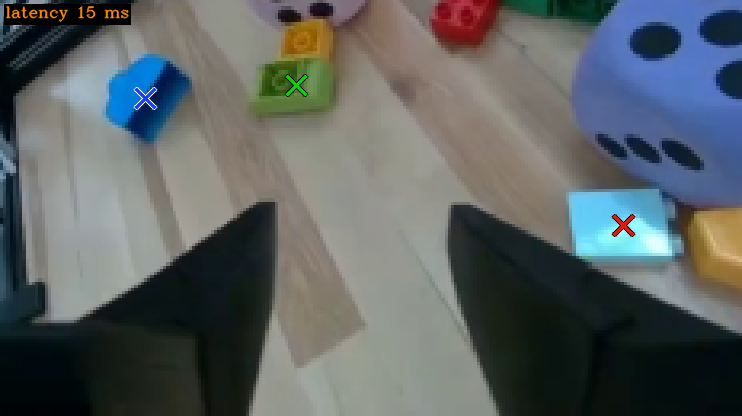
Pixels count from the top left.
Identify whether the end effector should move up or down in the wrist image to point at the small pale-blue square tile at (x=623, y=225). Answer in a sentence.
Going by the hand-eye camera, the hand must shift toward the small pale-blue square tile at (x=623, y=225) down.
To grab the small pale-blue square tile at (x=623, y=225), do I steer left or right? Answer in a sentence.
Relative to my fingers, the small pale-blue square tile at (x=623, y=225) is on my right.
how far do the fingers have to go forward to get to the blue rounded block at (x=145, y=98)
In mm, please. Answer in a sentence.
The approach-axis offset between the TCP and the blue rounded block at (x=145, y=98) is 288 millimetres.
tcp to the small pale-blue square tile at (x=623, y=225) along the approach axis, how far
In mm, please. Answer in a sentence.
The gripper's remaining advance to be level with the small pale-blue square tile at (x=623, y=225) is 107 millimetres.
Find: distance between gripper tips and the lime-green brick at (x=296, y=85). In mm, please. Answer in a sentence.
From the fingertips, the distance to the lime-green brick at (x=296, y=85) comes to 243 millimetres.
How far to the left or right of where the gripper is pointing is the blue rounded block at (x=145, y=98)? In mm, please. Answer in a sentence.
The lateral offset of the blue rounded block at (x=145, y=98) from the gripper fingertips is 146 millimetres left.
